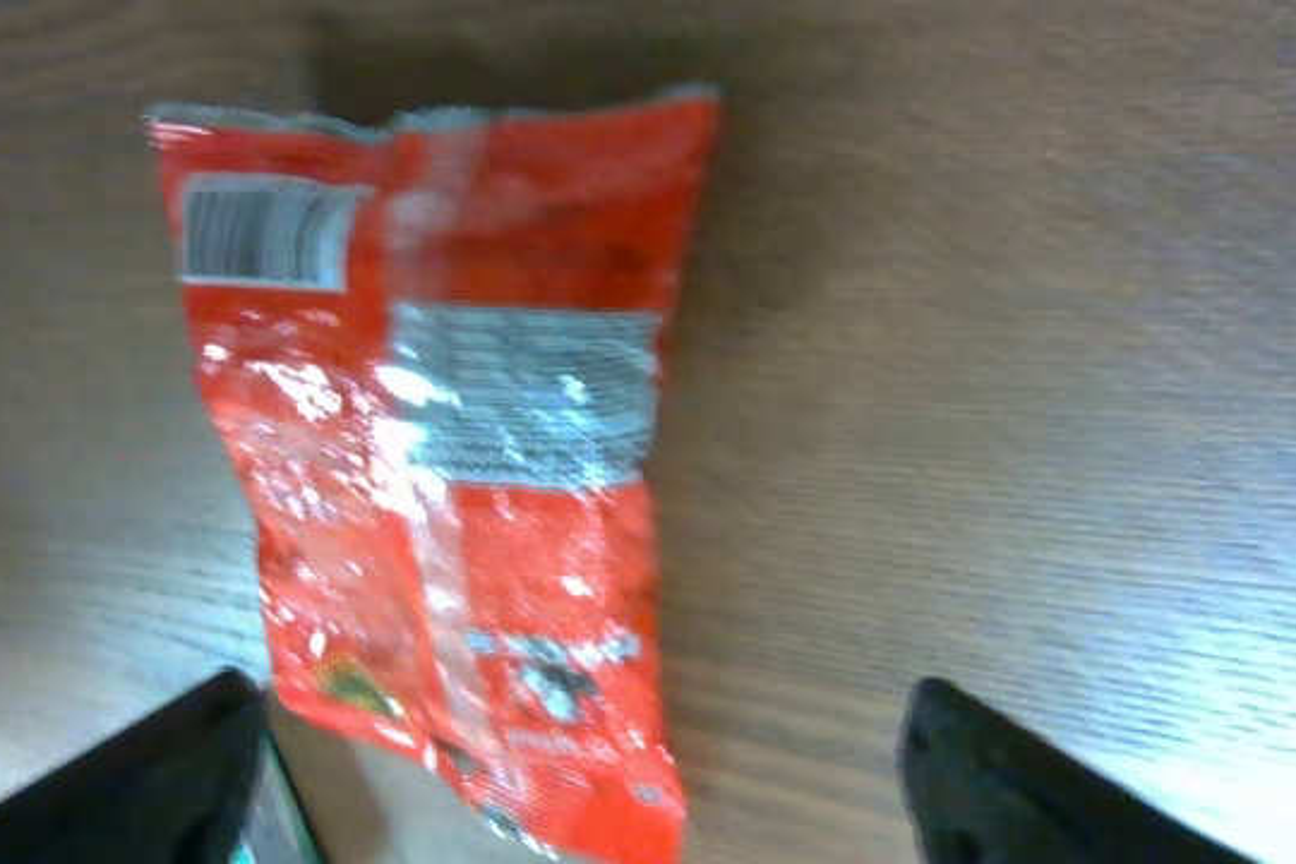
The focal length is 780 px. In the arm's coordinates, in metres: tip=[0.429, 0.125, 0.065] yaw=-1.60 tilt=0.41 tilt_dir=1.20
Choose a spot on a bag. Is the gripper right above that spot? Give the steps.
Bag: pixel (428, 260)
Where the gripper would land: (714, 505)
Offset right in the image ≈ -0.040 m
Offset up in the image ≈ 0.050 m
Image right, in the arm's axes = (cos(yaw), sin(yaw)) = (cos(-1.60), sin(-1.60)) = (-0.029, -1.000)
Image up, in the arm's axes = (-sin(yaw), cos(yaw)) = (1.000, -0.029)
Move = offset right × image right + offset up × image up = -0.040 × (-0.029, -1.000) + 0.050 × (1.000, -0.029) = (0.051, 0.039) m
New position = tip + move = (0.429, 0.125) + (0.051, 0.039) = (0.480, 0.164) m
Distance to move = √(0.051² + 0.039²) = 0.064 m
Lined up (within 0.02 m)? 0.064 ≥ 0.02, so no
